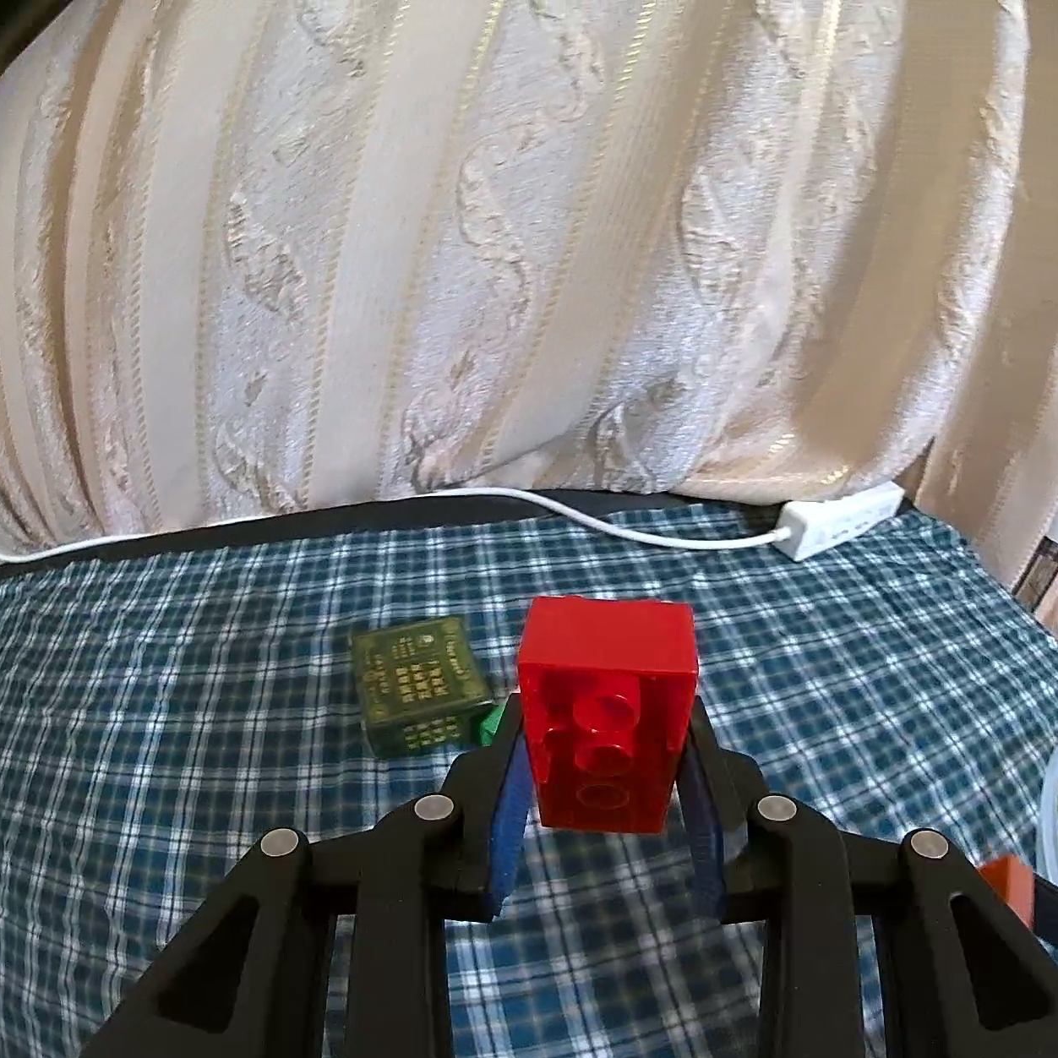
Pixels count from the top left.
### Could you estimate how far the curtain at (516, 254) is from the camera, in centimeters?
32.1

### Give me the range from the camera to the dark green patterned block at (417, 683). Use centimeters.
24.9

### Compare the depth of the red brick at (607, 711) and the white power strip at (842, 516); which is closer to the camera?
red brick

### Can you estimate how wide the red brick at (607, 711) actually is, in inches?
1.2

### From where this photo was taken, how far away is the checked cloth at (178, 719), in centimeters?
22.9

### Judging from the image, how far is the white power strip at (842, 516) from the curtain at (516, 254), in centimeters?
34.8

